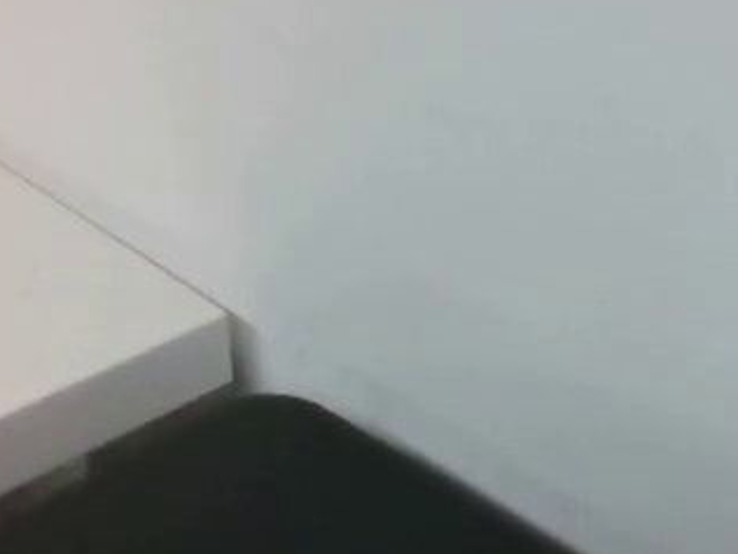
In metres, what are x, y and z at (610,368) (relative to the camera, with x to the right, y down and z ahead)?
(0.076, 0.029, 0.440)

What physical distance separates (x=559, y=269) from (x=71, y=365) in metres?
0.21

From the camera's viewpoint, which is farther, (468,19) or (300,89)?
(300,89)

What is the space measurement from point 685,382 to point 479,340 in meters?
0.09

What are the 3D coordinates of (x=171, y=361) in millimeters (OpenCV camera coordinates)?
(-79, 34, 580)

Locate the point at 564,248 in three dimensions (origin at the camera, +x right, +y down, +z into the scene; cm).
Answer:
(6.0, -0.9, 43.6)

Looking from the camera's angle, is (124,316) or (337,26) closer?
(337,26)

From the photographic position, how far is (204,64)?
0.54 metres

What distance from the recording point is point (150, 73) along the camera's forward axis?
571mm

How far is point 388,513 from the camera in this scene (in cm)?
45.5

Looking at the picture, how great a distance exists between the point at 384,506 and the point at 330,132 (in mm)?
133

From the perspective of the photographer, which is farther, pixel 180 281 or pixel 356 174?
pixel 180 281

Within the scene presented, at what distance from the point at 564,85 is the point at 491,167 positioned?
4.5 cm

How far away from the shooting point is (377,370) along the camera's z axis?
535mm

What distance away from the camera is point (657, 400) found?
43.0cm

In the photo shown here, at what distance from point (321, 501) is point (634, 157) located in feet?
0.50

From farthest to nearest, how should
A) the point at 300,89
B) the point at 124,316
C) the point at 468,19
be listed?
the point at 124,316
the point at 300,89
the point at 468,19

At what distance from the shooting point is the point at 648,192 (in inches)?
15.82

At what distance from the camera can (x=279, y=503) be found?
459 mm

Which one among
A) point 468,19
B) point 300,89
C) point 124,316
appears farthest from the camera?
point 124,316

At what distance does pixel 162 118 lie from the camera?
22.73 inches

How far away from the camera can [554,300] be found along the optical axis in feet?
1.47

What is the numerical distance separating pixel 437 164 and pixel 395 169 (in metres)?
0.02
